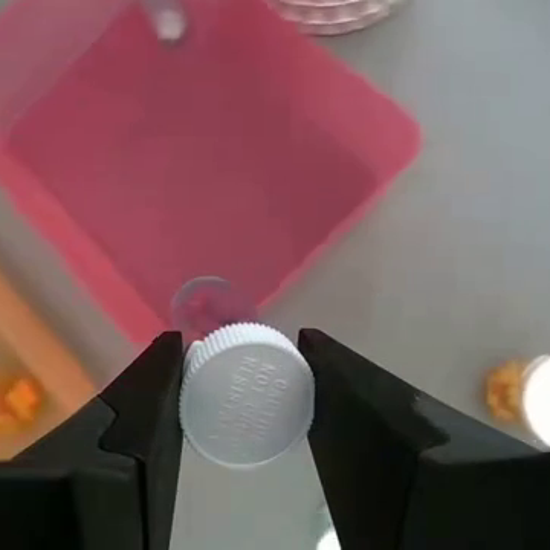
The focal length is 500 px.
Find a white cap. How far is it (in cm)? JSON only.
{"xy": [248, 382], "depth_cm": 9.0}
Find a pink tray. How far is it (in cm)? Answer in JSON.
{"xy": [191, 158], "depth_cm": 34.5}
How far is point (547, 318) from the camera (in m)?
0.279
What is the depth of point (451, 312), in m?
0.291
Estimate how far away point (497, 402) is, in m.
0.268
